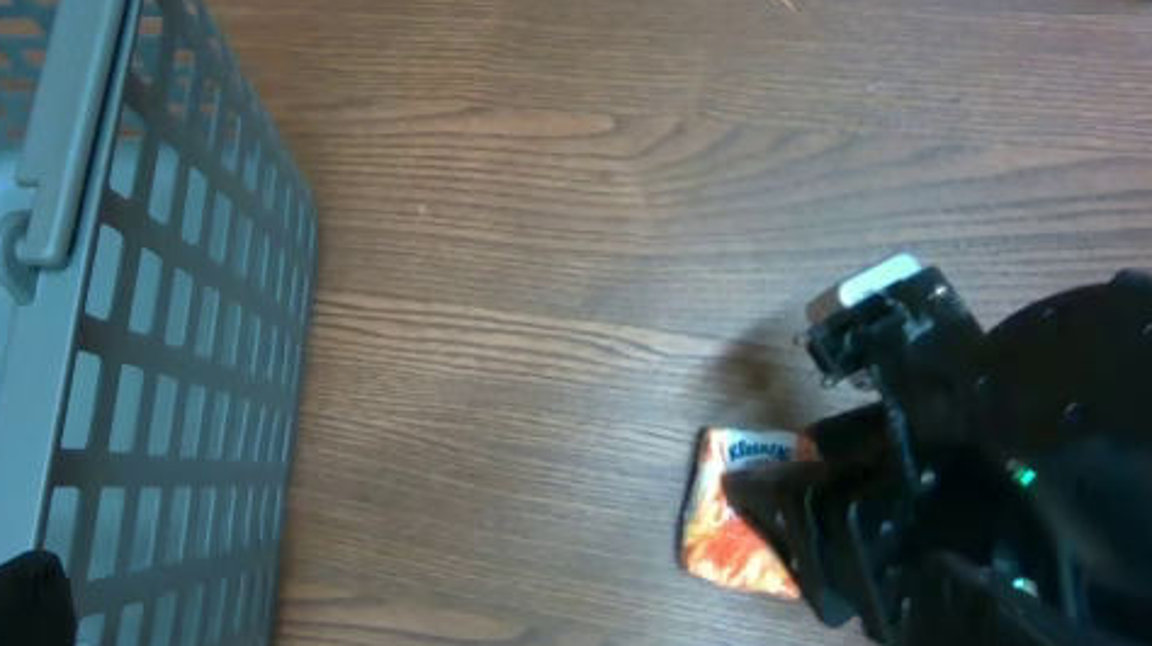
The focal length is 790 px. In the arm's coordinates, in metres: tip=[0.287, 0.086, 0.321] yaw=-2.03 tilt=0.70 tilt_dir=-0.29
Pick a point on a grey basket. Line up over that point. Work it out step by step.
Grey basket: at (120, 244)
Where the gripper would land: (560, 530)
Offset right in the image ~ -0.126 m
Offset up in the image ~ 0.088 m
Image right, in the arm's axes = (cos(yaw), sin(yaw)) = (cos(-2.03), sin(-2.03)) = (-0.443, -0.896)
Image up, in the arm's axes = (-sin(yaw), cos(yaw)) = (0.896, -0.443)
Move = offset right * image right + offset up * image up = -0.126 * (-0.443, -0.896) + 0.088 * (0.896, -0.443) = (0.135, 0.074) m
Goal = tip + move = (0.287, 0.086) + (0.135, 0.074) = (0.422, 0.160) m
Length of the move = sqrt(0.135**2 + 0.074**2) = 0.154 m
Lined up before the move (within 0.02 m)? 0.154 >= 0.02, so no
